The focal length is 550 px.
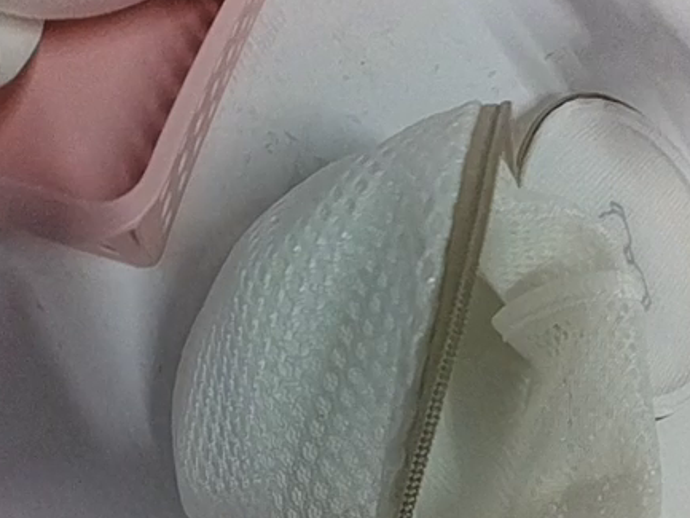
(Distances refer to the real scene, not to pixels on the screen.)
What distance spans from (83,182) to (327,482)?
15.0cm

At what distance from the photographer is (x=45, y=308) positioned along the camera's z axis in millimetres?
177

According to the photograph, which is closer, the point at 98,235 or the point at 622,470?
the point at 98,235

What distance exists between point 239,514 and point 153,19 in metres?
0.20

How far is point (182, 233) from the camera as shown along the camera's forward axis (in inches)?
7.69

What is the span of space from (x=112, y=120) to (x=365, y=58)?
11.2cm

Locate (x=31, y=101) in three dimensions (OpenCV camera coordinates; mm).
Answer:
(-128, -65, 191)

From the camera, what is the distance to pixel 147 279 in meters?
0.19

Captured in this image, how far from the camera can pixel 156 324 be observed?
18.5cm

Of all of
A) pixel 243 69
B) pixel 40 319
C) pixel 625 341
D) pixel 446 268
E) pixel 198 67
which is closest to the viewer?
pixel 446 268

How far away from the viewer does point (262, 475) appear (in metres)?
0.12

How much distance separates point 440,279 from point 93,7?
0.16 metres

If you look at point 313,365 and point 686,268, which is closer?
point 313,365

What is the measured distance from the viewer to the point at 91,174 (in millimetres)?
191

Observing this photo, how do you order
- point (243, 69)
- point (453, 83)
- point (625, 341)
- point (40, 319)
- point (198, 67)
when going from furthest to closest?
point (453, 83)
point (243, 69)
point (40, 319)
point (625, 341)
point (198, 67)

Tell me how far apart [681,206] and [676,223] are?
0.043ft

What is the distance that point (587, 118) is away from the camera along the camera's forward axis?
25.7cm

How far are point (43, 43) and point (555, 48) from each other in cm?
25.1

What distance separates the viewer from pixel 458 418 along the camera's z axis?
0.19m

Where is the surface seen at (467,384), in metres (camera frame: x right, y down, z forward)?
(0.045, 0.046, 0.192)

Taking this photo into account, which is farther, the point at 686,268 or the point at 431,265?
the point at 686,268

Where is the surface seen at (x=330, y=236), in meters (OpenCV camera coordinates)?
(-0.003, -0.005, 0.121)

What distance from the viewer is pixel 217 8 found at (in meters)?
0.22
